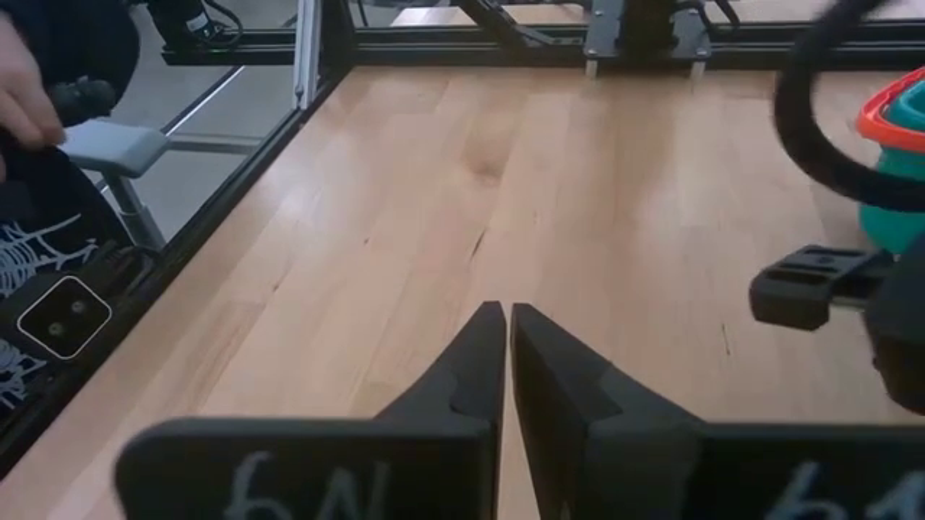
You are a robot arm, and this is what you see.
how far left-right is the teal basket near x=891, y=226 relative to the hand
In cm, please.
Answer:
right: 25.3 cm
